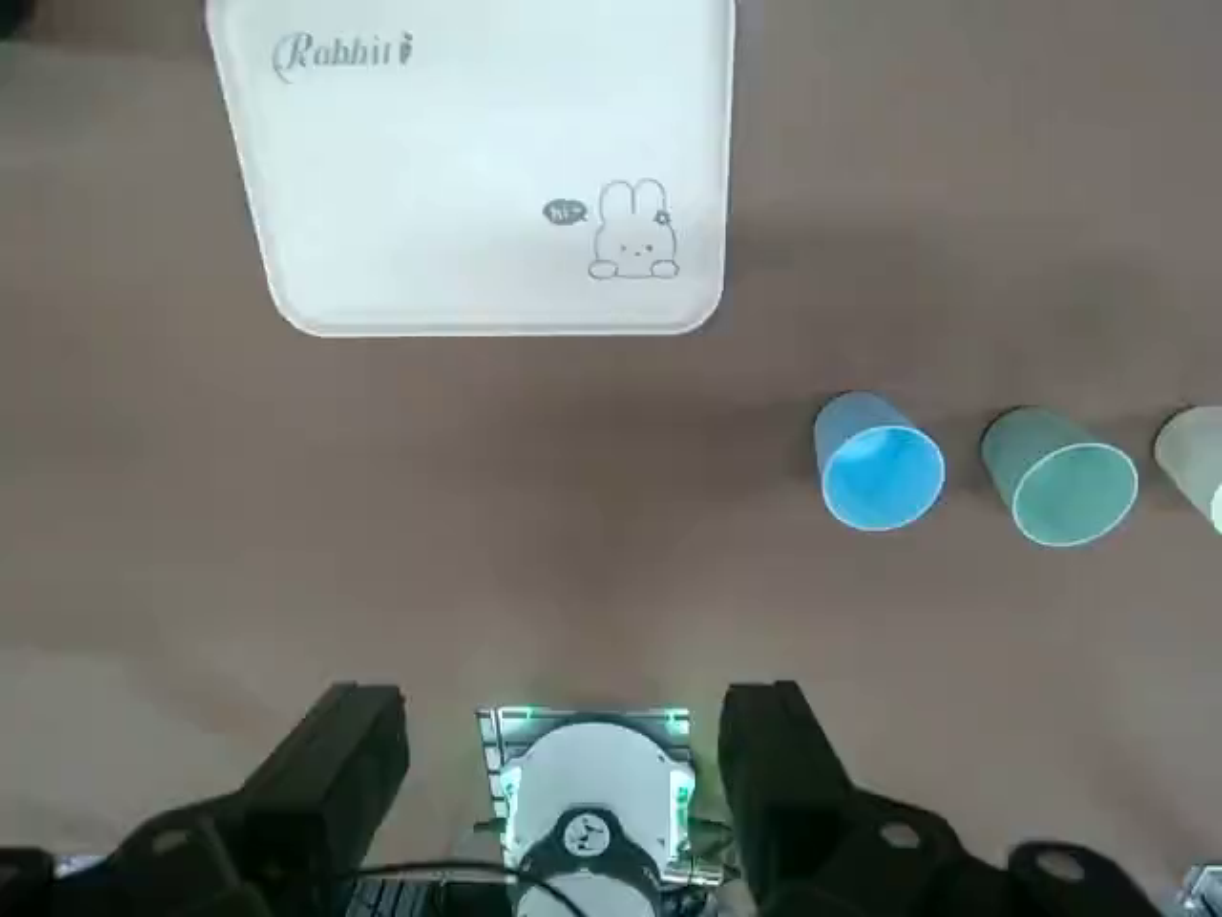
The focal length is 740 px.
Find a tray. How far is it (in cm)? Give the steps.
Pixel: (480, 172)
Edge pixels: (241, 169), (728, 169)
Size in pixels = 728 - 241 = 487 px
True size ≈ 31.3 cm
Distance from the camera = focal length * true size / size in pixels = 740 * 31.3 / 487 = 47.6 cm
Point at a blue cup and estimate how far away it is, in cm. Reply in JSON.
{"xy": [879, 461], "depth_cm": 52.9}
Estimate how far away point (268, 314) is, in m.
0.520
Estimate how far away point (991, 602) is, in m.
0.610
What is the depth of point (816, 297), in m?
0.499
